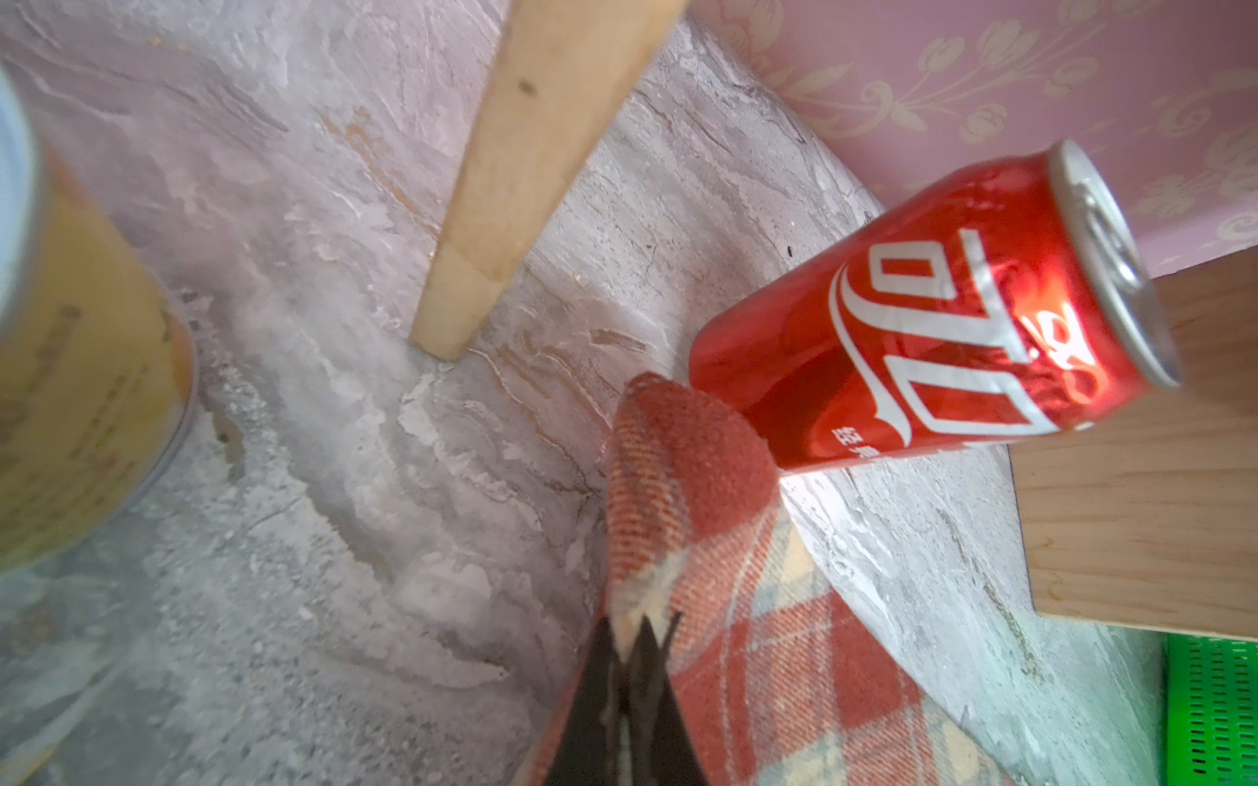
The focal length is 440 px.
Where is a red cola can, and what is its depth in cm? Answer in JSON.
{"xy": [976, 323], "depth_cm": 9.3}
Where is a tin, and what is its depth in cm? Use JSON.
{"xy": [111, 339], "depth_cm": 6.7}
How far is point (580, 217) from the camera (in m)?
0.172
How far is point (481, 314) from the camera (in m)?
0.102
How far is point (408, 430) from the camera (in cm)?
12.1
